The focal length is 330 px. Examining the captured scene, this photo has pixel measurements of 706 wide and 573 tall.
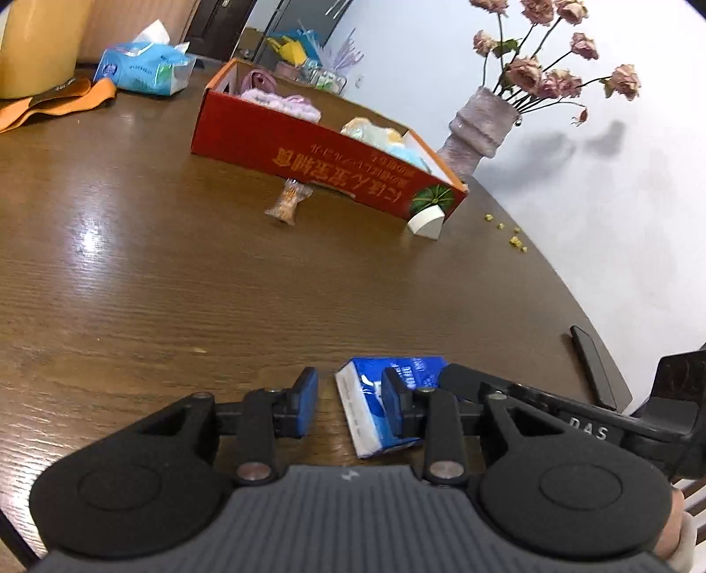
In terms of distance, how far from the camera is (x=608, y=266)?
22.16 inches

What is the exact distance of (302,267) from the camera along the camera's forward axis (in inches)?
9.55

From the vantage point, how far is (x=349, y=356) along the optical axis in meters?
0.207

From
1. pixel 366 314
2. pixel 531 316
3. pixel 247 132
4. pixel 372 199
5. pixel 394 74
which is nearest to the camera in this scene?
pixel 366 314

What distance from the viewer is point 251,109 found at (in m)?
0.254

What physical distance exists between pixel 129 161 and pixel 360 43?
7.176 ft

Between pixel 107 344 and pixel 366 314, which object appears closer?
pixel 107 344

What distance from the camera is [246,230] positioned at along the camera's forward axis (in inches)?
9.41

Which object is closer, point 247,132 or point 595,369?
point 247,132

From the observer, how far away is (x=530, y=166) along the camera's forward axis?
2.471 ft

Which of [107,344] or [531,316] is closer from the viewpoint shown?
[107,344]

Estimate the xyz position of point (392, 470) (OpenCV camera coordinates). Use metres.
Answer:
(0.008, 0.037, 0.061)

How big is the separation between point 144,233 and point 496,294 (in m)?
0.385

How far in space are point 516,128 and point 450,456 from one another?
100.4 centimetres

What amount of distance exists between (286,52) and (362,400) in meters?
2.745

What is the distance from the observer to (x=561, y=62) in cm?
62.5

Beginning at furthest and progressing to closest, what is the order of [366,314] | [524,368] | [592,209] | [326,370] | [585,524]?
[592,209] > [524,368] > [366,314] > [326,370] > [585,524]

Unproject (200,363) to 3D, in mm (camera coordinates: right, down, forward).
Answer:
(-77, 35, 153)

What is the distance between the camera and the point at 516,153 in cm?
79.3

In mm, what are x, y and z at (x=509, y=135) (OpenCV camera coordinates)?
(465, -470, 812)

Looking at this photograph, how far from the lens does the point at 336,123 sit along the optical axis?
481 mm

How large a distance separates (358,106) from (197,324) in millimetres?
446

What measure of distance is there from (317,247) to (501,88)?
0.627m
